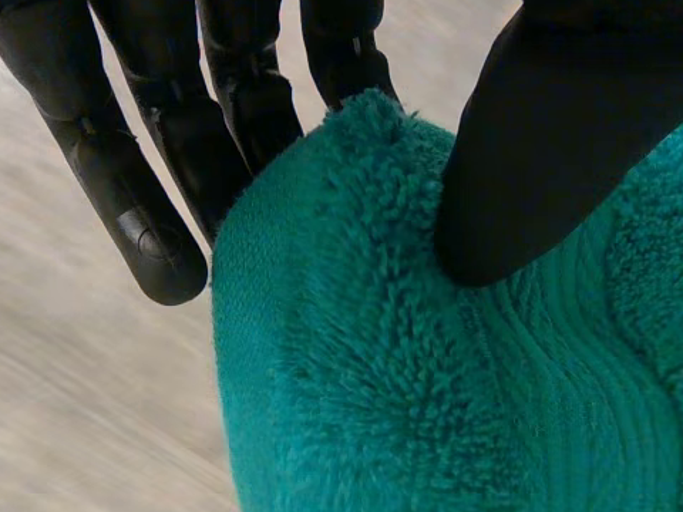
> Tell me the distance from the viewpoint to pixel (91, 379). (Unit: cm)
around 57.4 cm
> Is it pixel (44, 477) or pixel (40, 138) that's farther from the camera?
pixel (40, 138)
> Estimate depth: pixel (155, 498). (Unit: cm)
around 57.1 cm
> Compute the depth of pixel (9, 218) in camera coordinates. (Unit: cm)
around 57.9 cm
